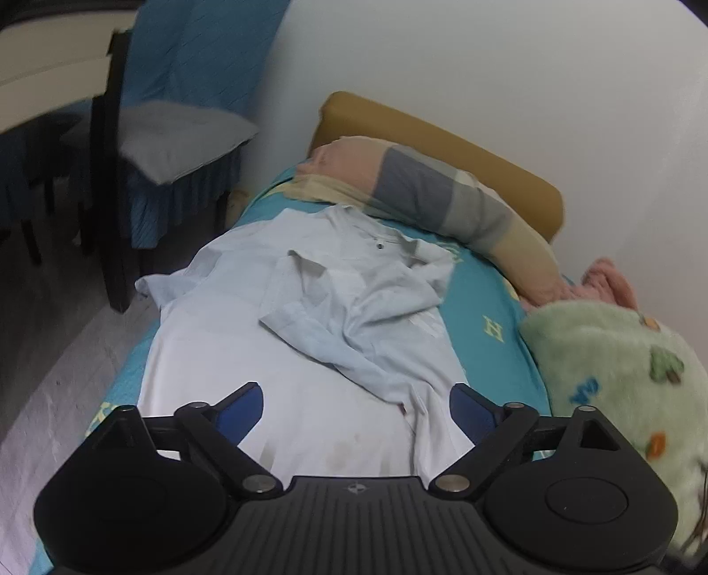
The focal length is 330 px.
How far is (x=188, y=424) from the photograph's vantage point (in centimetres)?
8.1

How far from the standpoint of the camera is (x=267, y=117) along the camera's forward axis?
97.3 centimetres

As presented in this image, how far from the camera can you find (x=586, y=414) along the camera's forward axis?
8.2 cm

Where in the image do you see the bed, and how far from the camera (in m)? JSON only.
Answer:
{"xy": [482, 335], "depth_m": 0.493}

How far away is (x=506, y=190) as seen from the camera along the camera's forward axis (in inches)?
34.62

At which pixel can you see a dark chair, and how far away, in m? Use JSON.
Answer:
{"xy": [109, 143], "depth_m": 0.437}

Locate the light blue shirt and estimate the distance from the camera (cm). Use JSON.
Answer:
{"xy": [309, 309], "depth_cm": 39.3}

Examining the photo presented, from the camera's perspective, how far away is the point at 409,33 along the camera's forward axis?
0.739m

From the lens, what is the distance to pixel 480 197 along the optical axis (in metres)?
0.661

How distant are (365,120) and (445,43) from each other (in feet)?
1.263

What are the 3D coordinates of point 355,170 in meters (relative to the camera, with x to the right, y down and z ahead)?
(-0.002, -0.271, 0.609)

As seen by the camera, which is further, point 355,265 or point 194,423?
point 355,265

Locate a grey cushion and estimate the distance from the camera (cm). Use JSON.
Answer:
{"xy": [181, 141], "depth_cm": 59.0}

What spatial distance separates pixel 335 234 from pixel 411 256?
0.443 ft

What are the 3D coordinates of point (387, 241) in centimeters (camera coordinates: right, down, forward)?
(5.3, -11.8, 57.0)

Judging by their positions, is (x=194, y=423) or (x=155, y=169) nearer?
(x=194, y=423)

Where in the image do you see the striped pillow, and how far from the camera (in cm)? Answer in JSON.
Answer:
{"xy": [434, 199], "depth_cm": 63.5}

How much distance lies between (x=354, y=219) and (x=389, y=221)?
0.126 meters

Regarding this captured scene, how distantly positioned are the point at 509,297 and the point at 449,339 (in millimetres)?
257

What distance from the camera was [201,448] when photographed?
2.82 inches

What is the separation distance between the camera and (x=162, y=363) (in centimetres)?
27.6

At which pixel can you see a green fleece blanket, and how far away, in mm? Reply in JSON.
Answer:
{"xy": [620, 367], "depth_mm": 375}

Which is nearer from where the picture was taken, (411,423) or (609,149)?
(411,423)
